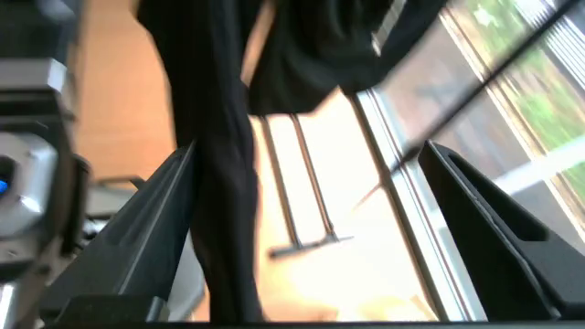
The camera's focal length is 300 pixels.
Prompt: is the camera less than 9 feet away from point <122, 15>
Reply YES or NO.
Response: YES

Prompt: Taking depth into account, what's the distance between point <377, 53> and point <122, 15>? Answer in a sentence.
Response: The segment joining point <377, 53> and point <122, 15> has a length of 5.2 feet.

Prompt: Tell me which of point <355, 111> and point <350, 282> is more distant from the lens. Answer in a sentence.
Response: In terms of distance to the camera, between point <355, 111> and point <350, 282> the larger belongs to point <355, 111>.

Prompt: Quick one: depth of point <296, 260>? Answer in a sentence.
Response: Seen from the camera, point <296, 260> lies at a depth of 4.0 feet.

Prompt: What's the 3D distance point <350, 282> to point <296, 260>? Tell me briefly.
Response: Straight-line distance, point <350, 282> to point <296, 260>: 0.8 feet.

Prompt: What's the extra depth of point <410, 199> beyond point <377, 53>? Tell me briefly.
Response: Relative to point <377, 53>, point <410, 199> is further back by 2.2 feet.

Prompt: How far is point <366, 249> from me, looking through this camera? Tell me briefly.
Response: Measured from the camera, point <366, 249> is 4.2 feet away.

